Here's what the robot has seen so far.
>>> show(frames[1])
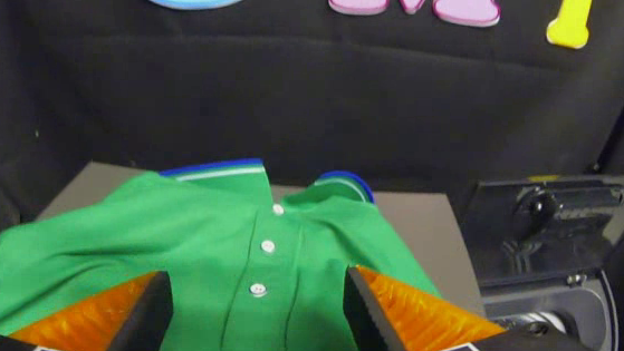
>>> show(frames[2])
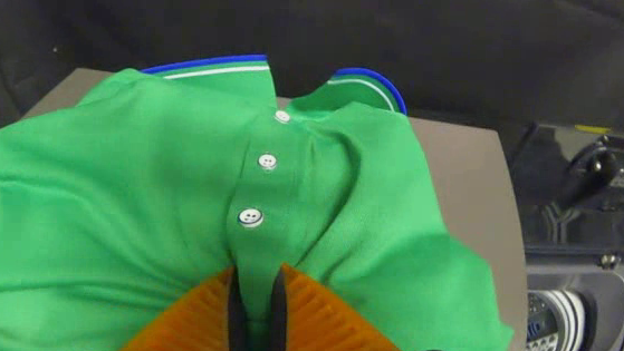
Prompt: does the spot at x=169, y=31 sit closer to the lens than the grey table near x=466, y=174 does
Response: no

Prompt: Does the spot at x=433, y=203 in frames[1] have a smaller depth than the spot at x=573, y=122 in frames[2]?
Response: yes

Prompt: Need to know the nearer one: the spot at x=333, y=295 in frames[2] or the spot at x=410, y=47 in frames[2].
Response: the spot at x=333, y=295 in frames[2]

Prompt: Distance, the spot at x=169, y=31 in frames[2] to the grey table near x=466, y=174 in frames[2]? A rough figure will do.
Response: 66 cm

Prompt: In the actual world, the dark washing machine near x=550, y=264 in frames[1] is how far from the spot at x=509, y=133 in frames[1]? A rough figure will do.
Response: 48 cm

